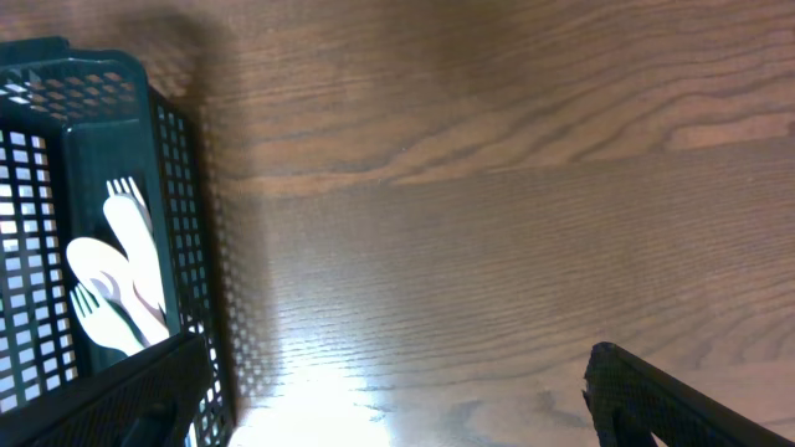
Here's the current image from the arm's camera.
Which horizontal and vertical shift centers the end effector on the black basket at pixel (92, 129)? Roughly is fine. Answer: 236 millimetres left, 7 millimetres up
How far back from the lens is the white utensil at pixel (106, 328)? Roughly is fine. Answer: roughly 287 millimetres
Sideways, where's the white utensil at pixel (106, 328) compared to the fingertips? Roughly is fine. Answer: 208 millimetres left
Along the approach direction, how far must the gripper still advance to reach the black basket? Roughly is fine. Answer: roughly 239 millimetres
